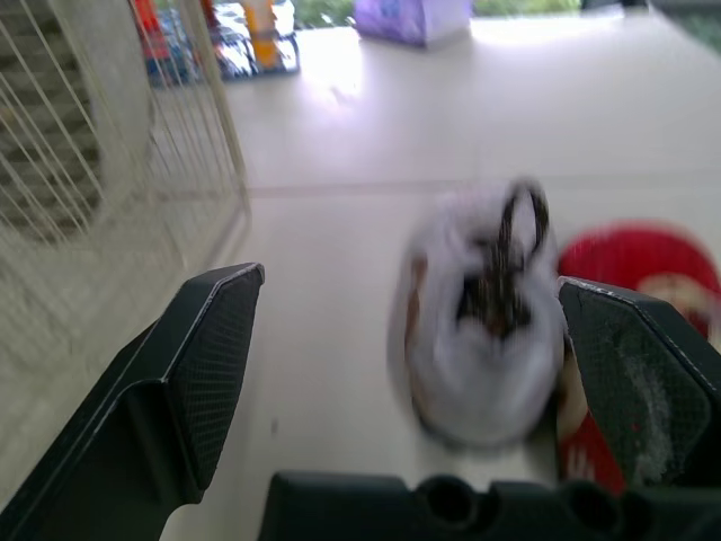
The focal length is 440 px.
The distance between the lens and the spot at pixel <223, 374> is 0.08 meters.
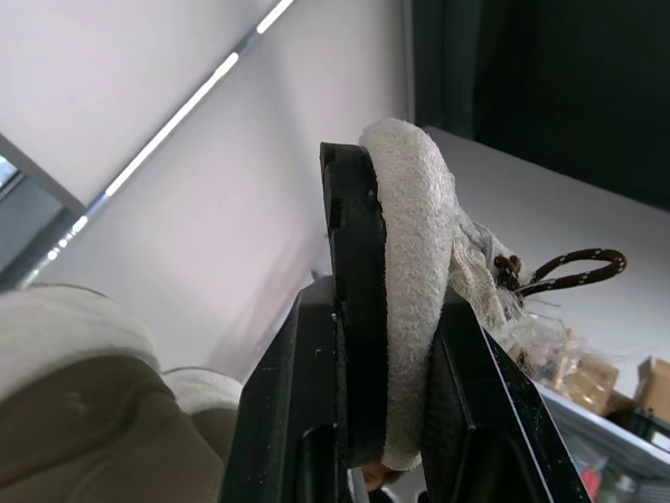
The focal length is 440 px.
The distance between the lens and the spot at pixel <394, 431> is 0.08 meters.
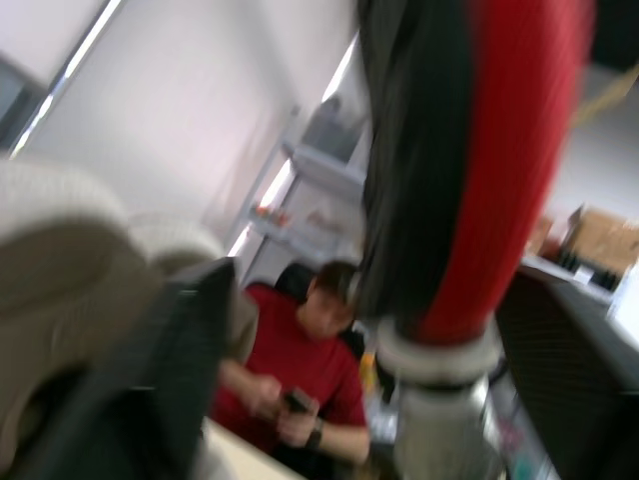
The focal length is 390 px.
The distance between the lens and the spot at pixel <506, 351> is 0.09 meters.
